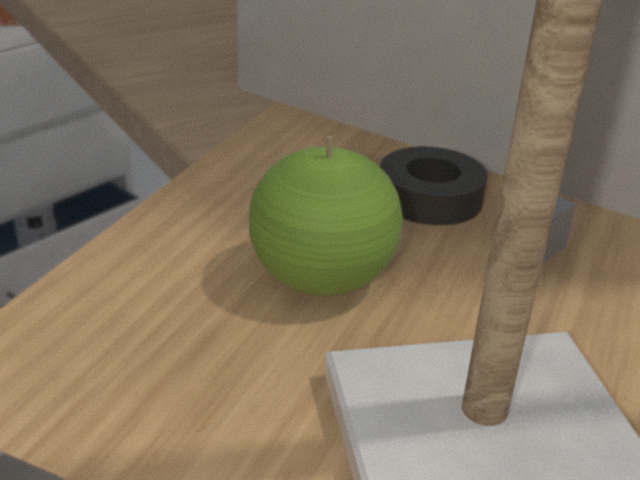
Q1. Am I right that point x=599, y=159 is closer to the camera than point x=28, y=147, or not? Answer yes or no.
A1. Yes

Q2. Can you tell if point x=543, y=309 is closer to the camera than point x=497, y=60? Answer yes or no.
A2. Yes

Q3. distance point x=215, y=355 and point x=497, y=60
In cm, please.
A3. ~25.3 centimeters

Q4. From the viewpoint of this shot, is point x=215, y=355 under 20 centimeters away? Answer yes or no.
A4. No

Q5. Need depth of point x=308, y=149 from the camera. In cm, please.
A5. ~38.6 centimeters

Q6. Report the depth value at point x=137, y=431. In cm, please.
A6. ~31.9 centimeters

